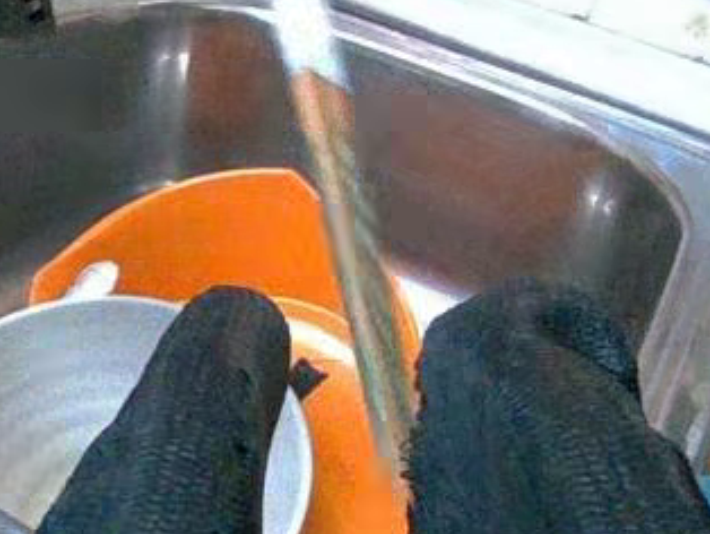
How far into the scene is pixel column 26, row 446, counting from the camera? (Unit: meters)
0.378 m
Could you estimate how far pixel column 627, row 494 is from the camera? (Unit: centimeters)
6.5 cm
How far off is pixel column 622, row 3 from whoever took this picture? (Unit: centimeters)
53.6 cm
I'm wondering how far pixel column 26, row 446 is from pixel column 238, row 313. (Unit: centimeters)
32.0 cm
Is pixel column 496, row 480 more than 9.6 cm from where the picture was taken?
no
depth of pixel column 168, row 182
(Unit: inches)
22.3 in
